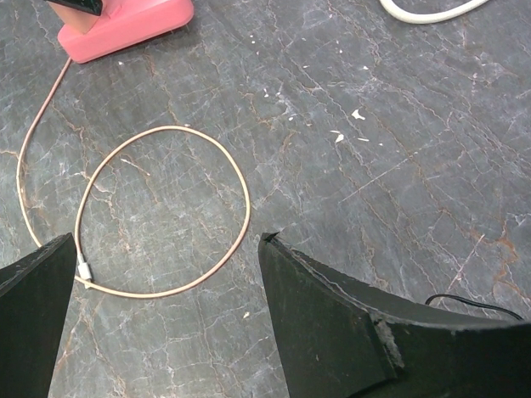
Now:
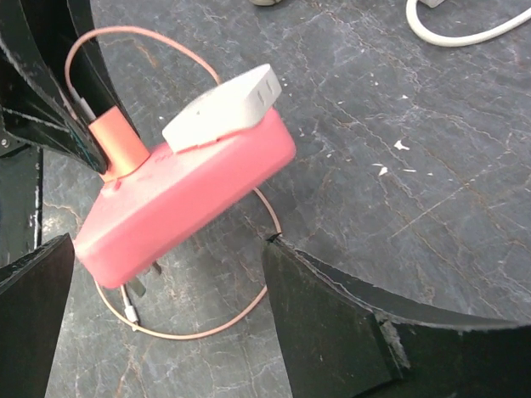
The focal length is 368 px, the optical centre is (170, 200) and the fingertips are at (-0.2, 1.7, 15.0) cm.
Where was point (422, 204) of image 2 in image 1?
[371, 172]
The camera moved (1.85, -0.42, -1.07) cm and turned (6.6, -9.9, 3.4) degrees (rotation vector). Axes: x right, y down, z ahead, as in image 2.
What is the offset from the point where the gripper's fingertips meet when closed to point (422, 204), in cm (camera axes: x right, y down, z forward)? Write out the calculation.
In image 1: (371, 172)
Lens distortion: small
Corrected for the turn = (371, 172) rotated by (-6.6, 9.9, -3.4) degrees = (461, 198)
Shift in x = 461 - 422 = 39 px
Pixels from centre = 461 - 170 = 291 px
Depth = (focal length * move right - pixels from centre * move ahead) / shift = (368 * 1.85 - 291 * (-1.07)) / 39 = (680.8 - (-311.37)) / 39 = 992.17 / 39 = 25.4 cm
Right of the camera: about 17.6 cm
Down from the camera: about 0.3 cm
From the fingertips = (right, down, depth) - fingertips = (17.6, 0.3, 25.4) - (-0.2, 1.7, 15.0) = (17.8, -1.4, 10.4) cm
Would the fingertips close on that exact spot? no
